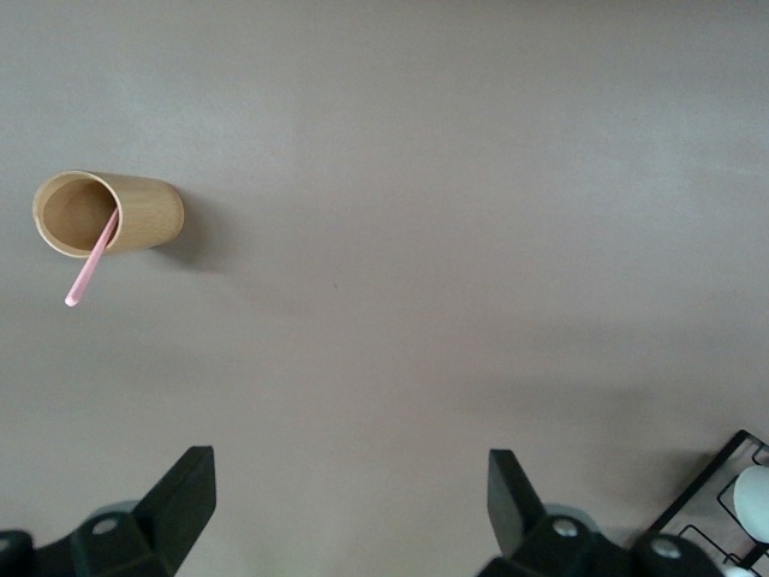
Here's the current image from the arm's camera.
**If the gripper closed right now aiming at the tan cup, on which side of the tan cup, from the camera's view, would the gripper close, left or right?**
right

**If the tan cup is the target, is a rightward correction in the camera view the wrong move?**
yes

